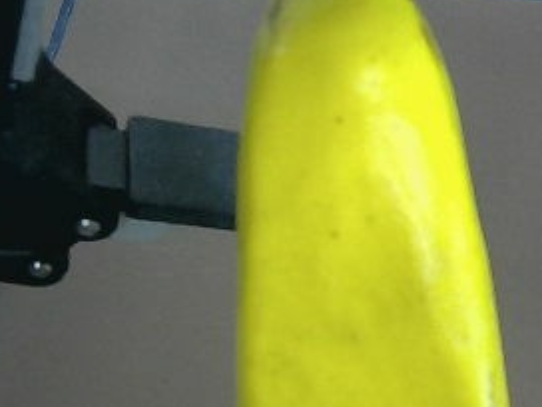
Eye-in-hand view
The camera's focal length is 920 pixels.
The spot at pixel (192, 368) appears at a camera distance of 472 mm.
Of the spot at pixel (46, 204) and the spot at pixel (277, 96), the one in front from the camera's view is the spot at pixel (277, 96).
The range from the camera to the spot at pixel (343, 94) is 125 mm.
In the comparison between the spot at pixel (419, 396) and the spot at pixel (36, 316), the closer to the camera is the spot at pixel (419, 396).
